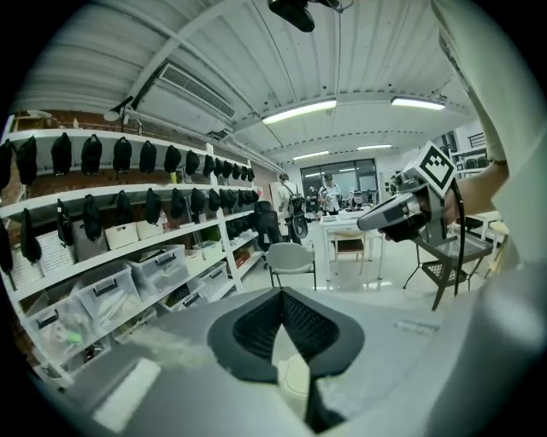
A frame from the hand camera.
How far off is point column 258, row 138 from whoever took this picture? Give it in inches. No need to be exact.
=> 114 inches, roughly.
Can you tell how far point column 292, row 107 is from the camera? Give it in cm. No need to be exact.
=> 153 centimetres from the camera.
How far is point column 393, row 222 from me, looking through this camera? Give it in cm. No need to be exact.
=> The depth is 17 centimetres.
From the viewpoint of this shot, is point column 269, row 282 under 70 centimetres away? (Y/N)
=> N
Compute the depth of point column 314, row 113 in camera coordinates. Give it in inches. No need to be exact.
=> I'd say 83 inches.
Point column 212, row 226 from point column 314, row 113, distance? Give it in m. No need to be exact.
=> approx 2.84 metres
